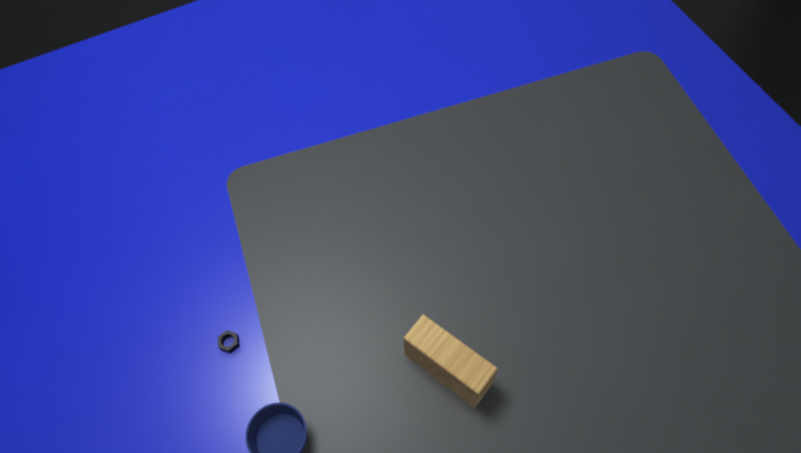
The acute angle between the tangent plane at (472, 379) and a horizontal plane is 0 deg.
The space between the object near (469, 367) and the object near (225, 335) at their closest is 0.112 meters.
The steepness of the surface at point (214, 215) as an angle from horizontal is 0 deg.
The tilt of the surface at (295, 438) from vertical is 90 deg.
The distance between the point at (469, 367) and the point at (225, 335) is 0.167 meters.
